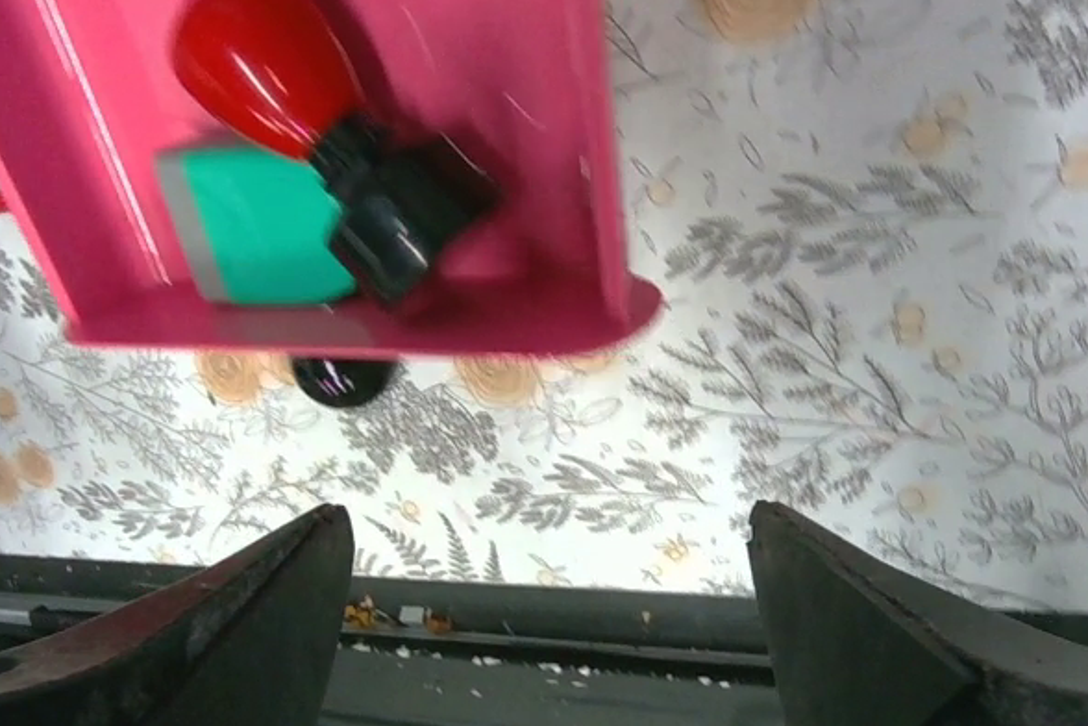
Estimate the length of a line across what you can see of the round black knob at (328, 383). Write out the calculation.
Physical size ≈ 2.4 cm
Opposite edges: (296, 382), (386, 385)
Apparent size = √((386 − 296)² + (385 − 382)²) = 90 px
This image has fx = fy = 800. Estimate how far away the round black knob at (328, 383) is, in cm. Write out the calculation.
Distance from the camera = focal length × physical size ÷ apparent size = 800 × 2.4 ÷ 90 = 21.3 cm
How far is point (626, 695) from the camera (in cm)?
37.5
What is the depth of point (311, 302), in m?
0.214
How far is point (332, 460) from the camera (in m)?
0.391
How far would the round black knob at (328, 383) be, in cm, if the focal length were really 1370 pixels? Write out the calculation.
Distance from the camera = focal length × physical size ÷ apparent size = 1370 × 2.4 ÷ 90 = 36.5 cm
